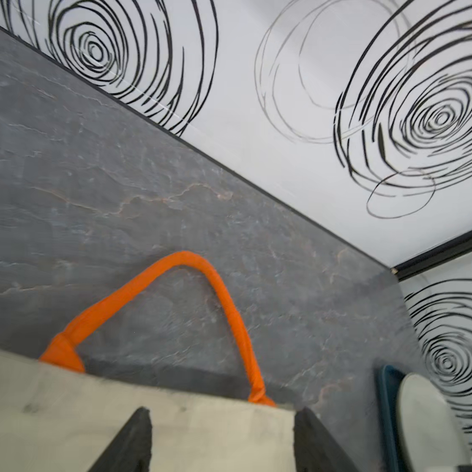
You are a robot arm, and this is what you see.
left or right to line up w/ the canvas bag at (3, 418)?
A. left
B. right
A

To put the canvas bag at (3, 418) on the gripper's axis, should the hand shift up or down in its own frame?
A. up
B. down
B

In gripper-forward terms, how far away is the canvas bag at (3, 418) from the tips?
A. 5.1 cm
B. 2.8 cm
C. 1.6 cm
A

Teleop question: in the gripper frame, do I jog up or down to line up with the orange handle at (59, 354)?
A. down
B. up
A

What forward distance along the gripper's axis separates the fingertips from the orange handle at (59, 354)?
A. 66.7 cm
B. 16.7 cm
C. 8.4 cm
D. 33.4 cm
C

